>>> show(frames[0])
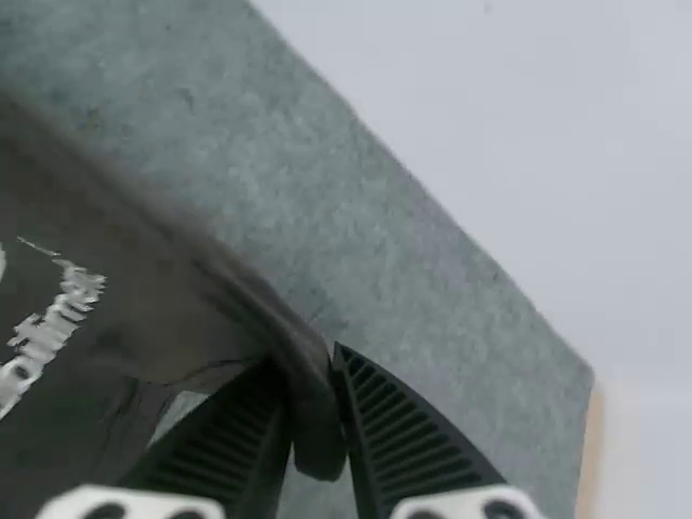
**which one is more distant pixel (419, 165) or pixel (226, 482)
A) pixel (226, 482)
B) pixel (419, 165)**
B) pixel (419, 165)

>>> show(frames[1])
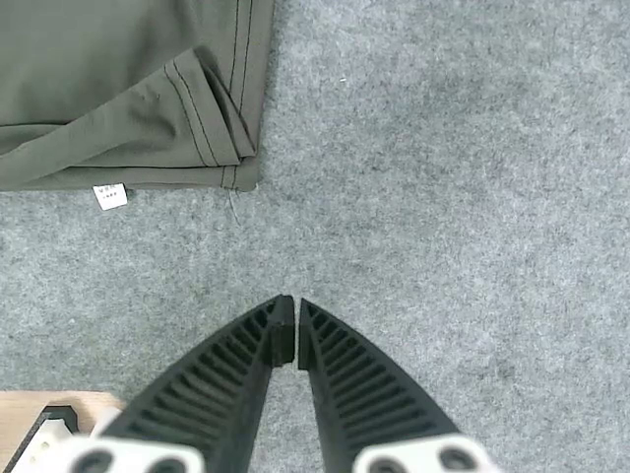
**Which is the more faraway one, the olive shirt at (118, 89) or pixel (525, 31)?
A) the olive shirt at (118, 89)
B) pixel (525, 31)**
B) pixel (525, 31)

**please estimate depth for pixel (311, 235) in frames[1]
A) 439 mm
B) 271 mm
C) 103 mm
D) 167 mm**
B) 271 mm

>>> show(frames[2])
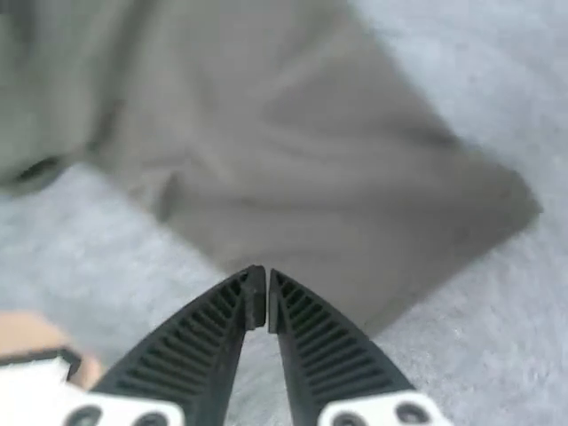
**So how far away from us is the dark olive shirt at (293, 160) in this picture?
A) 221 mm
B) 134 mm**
A) 221 mm

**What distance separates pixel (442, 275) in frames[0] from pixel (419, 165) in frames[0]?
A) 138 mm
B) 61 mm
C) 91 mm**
C) 91 mm

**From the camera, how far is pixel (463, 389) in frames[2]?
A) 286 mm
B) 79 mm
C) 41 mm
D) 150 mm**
A) 286 mm

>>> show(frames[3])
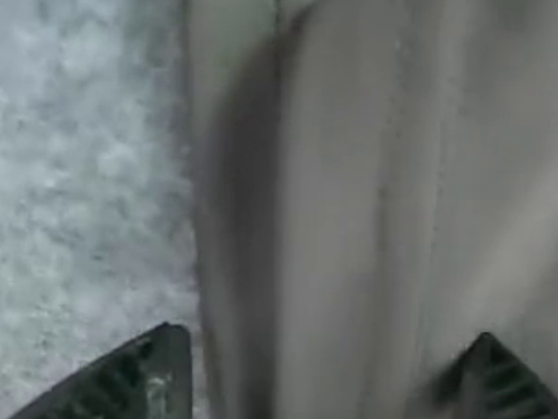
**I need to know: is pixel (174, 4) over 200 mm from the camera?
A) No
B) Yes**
A) No

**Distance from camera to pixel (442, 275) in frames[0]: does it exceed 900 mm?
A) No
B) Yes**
A) No

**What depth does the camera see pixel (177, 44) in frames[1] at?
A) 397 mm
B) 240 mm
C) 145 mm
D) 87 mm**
B) 240 mm

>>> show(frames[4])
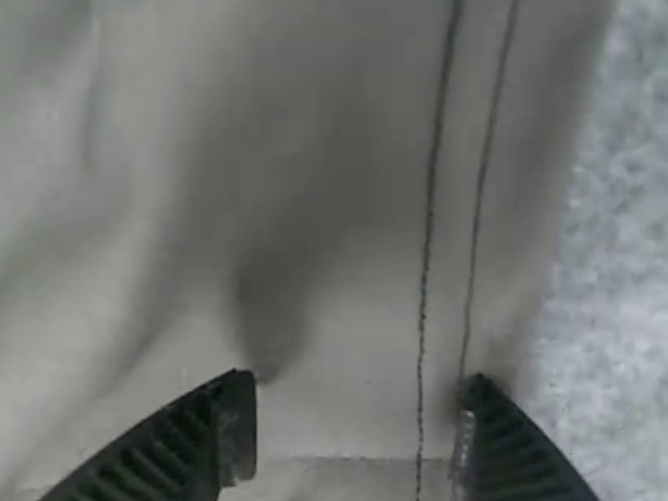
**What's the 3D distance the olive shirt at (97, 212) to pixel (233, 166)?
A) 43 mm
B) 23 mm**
B) 23 mm

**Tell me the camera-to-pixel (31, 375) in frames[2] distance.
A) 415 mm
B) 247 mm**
B) 247 mm

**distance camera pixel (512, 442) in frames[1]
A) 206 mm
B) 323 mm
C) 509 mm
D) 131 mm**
B) 323 mm

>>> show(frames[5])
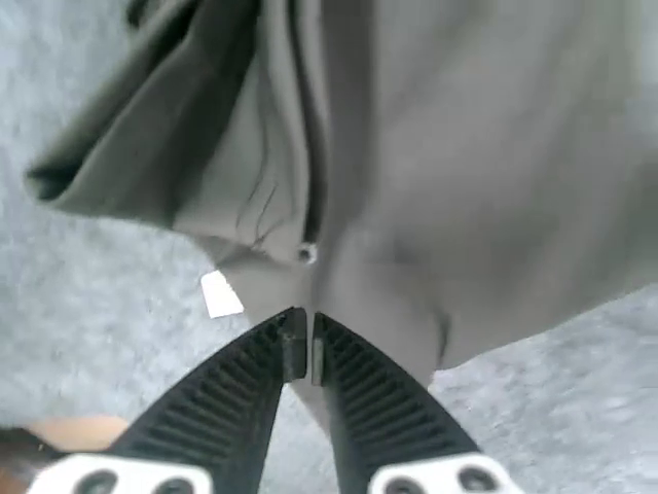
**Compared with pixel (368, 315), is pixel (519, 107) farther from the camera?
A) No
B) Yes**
A) No

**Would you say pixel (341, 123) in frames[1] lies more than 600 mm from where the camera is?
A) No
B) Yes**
A) No

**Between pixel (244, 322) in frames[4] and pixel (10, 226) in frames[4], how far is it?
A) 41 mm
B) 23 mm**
A) 41 mm

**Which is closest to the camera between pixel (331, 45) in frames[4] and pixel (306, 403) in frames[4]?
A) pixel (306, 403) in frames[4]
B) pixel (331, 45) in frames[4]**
B) pixel (331, 45) in frames[4]

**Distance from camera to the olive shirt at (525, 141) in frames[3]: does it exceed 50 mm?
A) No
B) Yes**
B) Yes

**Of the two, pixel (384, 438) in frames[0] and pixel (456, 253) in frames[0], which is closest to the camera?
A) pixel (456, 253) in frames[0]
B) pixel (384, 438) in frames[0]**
B) pixel (384, 438) in frames[0]

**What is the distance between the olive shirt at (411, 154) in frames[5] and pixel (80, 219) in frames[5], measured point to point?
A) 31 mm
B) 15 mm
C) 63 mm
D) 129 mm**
D) 129 mm

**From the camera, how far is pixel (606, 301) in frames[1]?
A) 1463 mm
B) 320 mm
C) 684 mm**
B) 320 mm

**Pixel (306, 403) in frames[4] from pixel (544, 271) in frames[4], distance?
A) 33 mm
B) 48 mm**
B) 48 mm

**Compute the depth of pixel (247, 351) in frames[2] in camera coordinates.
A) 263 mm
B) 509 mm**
A) 263 mm

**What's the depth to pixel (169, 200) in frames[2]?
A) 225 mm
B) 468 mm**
A) 225 mm

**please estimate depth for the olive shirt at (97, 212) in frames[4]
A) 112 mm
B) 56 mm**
A) 112 mm

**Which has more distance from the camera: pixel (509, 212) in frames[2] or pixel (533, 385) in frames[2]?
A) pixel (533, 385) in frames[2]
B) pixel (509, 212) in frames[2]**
A) pixel (533, 385) in frames[2]

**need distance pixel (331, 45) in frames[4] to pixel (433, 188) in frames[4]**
27 mm

